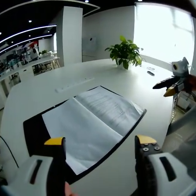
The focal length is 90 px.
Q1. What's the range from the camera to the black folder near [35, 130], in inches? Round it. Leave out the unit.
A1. 10

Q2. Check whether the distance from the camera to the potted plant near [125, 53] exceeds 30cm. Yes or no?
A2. Yes.

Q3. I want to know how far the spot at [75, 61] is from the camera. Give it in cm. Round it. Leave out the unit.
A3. 283

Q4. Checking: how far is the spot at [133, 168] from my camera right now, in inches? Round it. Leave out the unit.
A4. 6

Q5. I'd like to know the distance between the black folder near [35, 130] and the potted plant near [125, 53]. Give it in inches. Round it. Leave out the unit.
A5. 35

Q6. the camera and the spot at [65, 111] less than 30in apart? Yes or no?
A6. Yes.

